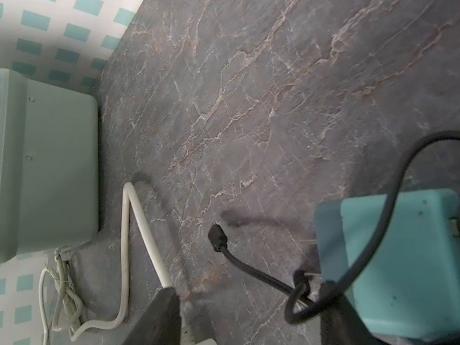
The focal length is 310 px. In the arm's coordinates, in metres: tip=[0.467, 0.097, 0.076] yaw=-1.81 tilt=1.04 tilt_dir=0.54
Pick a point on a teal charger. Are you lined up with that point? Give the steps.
Teal charger: at (410, 299)
Spot straight below the gripper: (363, 281)
Offset right in the picture ≈ 0.032 m
Offset up in the picture ≈ 0.005 m (as if seen from straight overhead; perspective puts the point's pixel below the landing spot)
Picture right, in the arm's axes = (cos(yaw), sin(yaw)) = (cos(-1.81), sin(-1.81)) = (-0.237, -0.972)
Picture up, in the arm's axes = (-sin(yaw), cos(yaw)) = (0.972, -0.237)
Move = offset right * picture right + offset up * picture up = 0.032 * (-0.237, -0.972) + 0.005 * (0.972, -0.237) = (-0.003, -0.032) m
Target = tip + move = (0.467, 0.097) + (-0.003, -0.032) = (0.464, 0.065) m
Length of the move = sqrt((-0.003)^2 + (-0.032)^2) = 0.032 m
Lined up (within 0.02 m)? 0.032 >= 0.02, so no
